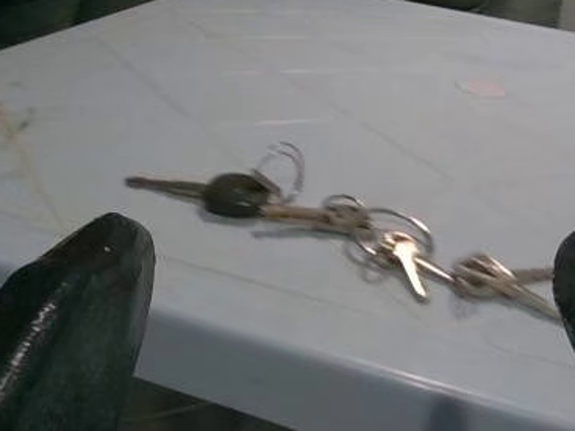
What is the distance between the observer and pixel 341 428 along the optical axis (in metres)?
0.227

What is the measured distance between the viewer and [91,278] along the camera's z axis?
0.253 feet

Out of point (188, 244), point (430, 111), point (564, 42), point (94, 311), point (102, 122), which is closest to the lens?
point (94, 311)

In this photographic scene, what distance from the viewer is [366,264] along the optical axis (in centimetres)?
26.8

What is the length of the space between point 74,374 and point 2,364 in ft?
0.033

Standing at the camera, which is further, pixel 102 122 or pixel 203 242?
pixel 102 122

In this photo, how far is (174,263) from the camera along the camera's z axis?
0.259m

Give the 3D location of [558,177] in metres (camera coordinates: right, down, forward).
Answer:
(0.163, -0.023, 0.377)

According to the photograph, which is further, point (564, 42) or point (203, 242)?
point (564, 42)

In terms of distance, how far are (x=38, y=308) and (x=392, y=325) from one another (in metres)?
0.180

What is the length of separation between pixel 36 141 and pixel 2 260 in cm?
11.7

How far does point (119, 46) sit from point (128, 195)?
0.912ft

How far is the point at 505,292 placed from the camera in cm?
25.6

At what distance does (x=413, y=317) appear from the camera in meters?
0.238

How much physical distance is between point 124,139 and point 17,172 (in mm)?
66

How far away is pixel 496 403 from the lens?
0.205 metres

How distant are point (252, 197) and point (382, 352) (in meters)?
0.110

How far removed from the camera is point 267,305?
238 mm

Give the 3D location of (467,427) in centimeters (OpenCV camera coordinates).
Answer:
(6.0, 7.0, 21.0)

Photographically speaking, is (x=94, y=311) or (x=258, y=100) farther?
(x=258, y=100)

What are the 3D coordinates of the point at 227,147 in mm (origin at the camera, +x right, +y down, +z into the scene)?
(-35, -40, 369)

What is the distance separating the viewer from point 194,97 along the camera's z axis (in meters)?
0.445

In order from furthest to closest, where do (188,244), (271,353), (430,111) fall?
(430,111) > (188,244) > (271,353)
